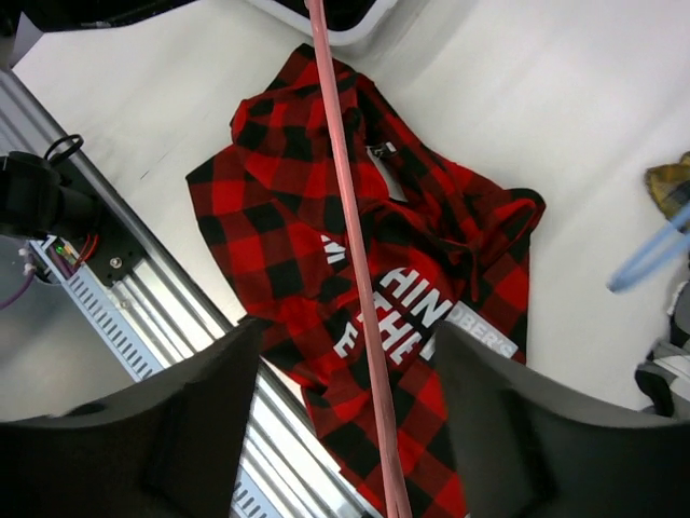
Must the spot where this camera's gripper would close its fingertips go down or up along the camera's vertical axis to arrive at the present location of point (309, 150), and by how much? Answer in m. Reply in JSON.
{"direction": "up", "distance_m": 0.136}

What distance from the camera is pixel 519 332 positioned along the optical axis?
0.437 m

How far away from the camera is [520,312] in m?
0.442

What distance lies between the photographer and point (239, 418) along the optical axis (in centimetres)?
10.4

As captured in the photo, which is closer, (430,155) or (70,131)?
(430,155)

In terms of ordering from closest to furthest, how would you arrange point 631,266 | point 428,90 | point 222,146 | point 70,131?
1. point 631,266
2. point 428,90
3. point 222,146
4. point 70,131

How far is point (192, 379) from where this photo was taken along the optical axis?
87mm

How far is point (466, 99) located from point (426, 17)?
116 mm

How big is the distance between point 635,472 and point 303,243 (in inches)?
17.85

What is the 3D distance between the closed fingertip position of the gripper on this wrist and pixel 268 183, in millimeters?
325

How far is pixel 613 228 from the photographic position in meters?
0.446

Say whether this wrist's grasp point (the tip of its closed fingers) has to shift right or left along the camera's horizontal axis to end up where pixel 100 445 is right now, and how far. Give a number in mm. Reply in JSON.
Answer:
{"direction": "left", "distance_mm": 28}

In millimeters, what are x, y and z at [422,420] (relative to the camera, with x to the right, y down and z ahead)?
(77, 166, 446)

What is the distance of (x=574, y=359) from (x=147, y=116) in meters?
0.598

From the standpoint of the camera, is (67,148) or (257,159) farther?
(67,148)

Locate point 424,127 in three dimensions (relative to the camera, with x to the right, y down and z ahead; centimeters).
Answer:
(8.7, -15.8, 49.1)

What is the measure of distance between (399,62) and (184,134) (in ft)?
0.939

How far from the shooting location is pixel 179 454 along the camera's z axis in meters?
0.069

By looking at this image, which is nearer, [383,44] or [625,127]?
[625,127]

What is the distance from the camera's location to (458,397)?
97 millimetres

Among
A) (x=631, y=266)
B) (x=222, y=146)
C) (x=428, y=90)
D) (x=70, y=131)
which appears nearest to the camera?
(x=631, y=266)

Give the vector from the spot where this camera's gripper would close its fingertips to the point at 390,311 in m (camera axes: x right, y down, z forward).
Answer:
(0.045, 0.030, 0.289)

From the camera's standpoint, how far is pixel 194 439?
7.5 centimetres

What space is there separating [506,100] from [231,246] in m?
0.359

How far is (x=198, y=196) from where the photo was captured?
497 mm

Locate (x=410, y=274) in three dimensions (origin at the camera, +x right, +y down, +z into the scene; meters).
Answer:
(0.064, 0.012, 0.444)

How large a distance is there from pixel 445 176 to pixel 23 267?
1.867 ft
